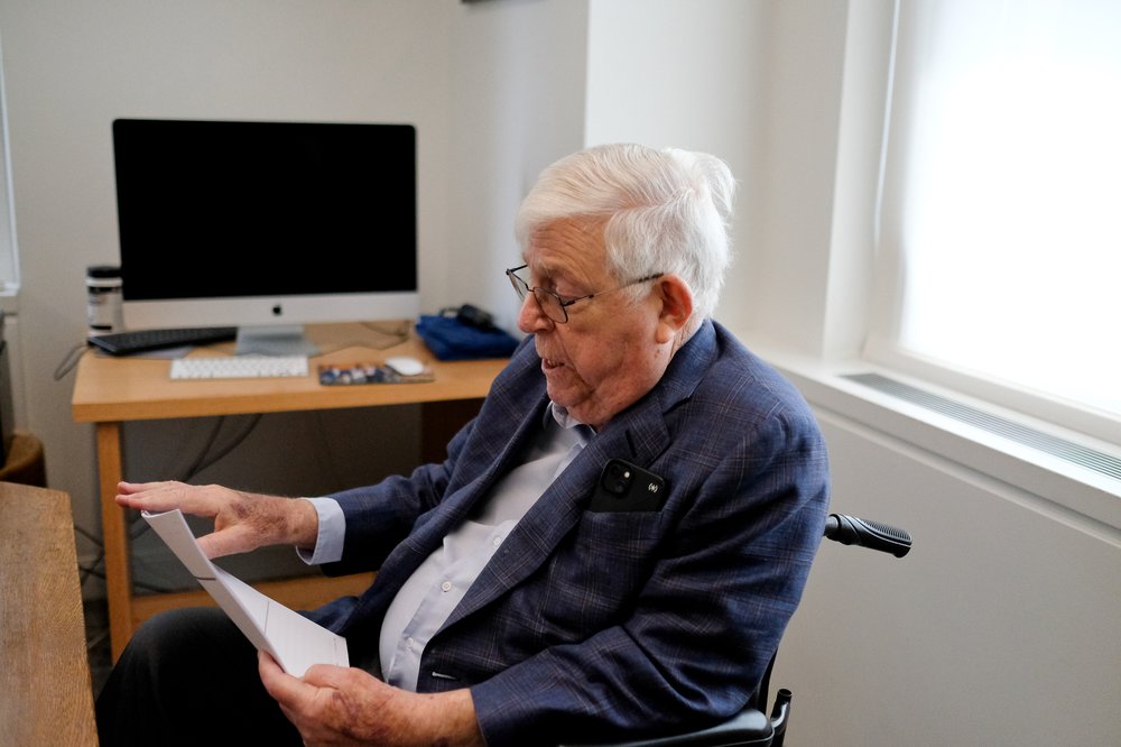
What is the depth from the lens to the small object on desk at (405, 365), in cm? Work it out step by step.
Opposite edges: (385, 364), (425, 367)
Physical span across the view ≈ 9.3 cm
Apparent span = √((425 − 385)² + (367 − 364)²) = 40 px
Focal length ≈ 1050 px
Distance from the camera = focal length × physical span ÷ apparent span = 1050 × 9.3 ÷ 40 = 244.1 cm
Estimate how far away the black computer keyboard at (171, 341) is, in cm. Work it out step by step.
Opposite edges: (90, 346), (237, 333)
Physical span across the view ≈ 35.9 cm
Apparent span = √((237 − 90)² + (346 − 333)²) = 148 px
Distance from the camera = focal length × physical span ÷ apparent span = 1050 × 35.9 ÷ 148 = 254.7 cm
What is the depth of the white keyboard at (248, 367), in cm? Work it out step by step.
Opposite edges: (169, 369), (308, 365)
Physical span across the view ≈ 31.0 cm
Apparent span = √((308 − 169)² + (369 − 365)²) = 139 px
Distance from the camera = focal length × physical span ÷ apparent span = 1050 × 31.0 ÷ 139 = 234.2 cm
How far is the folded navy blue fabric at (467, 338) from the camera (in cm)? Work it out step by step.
Opposite edges: (415, 331), (519, 343)
Physical span across the view ≈ 25.6 cm
Apparent span = √((519 − 415)² + (343 − 331)²) = 105 px
Distance from the camera = focal length × physical span ÷ apparent span = 1050 × 25.6 ÷ 105 = 256.0 cm
